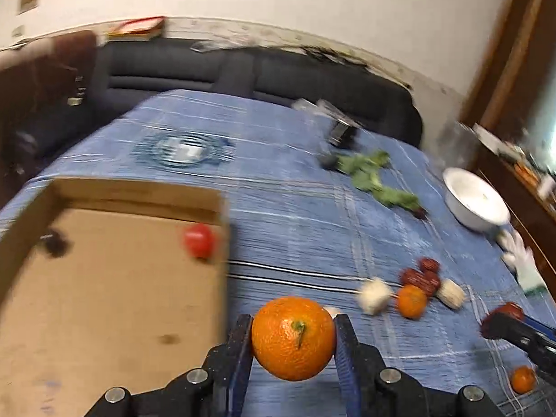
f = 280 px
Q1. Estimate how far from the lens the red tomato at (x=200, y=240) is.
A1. Looks like 0.228m.

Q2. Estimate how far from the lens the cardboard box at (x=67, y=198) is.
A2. Looks like 0.227m.

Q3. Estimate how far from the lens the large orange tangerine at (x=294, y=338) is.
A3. Looks like 0.100m.

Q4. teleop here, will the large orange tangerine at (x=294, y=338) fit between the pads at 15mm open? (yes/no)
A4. No.

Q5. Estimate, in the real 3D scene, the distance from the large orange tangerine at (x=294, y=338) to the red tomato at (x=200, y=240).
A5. About 0.155m, straight-line.

